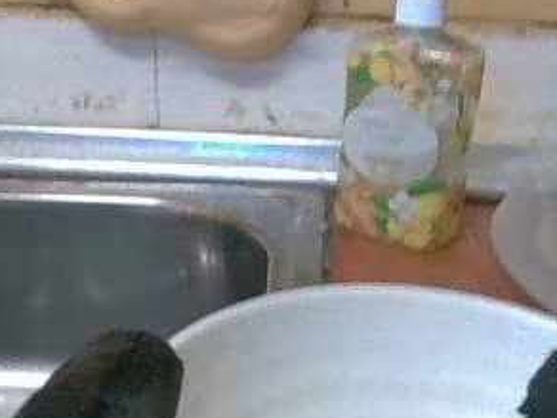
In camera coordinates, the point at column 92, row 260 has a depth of 52.9 centimetres.
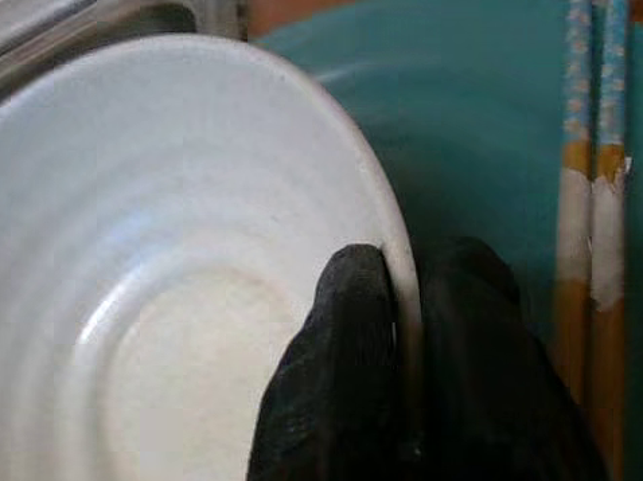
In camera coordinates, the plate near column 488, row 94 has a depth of 15.4 centimetres.
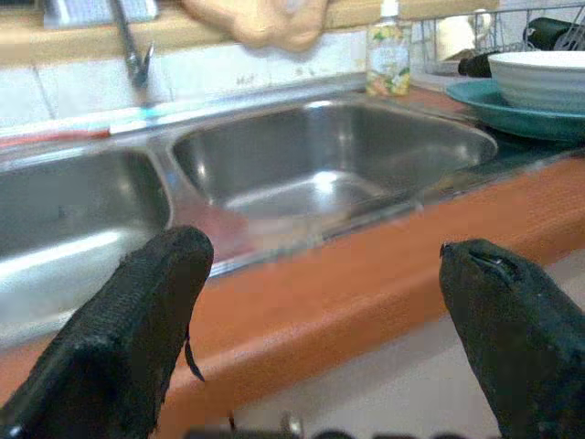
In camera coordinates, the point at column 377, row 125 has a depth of 60.4 centimetres.
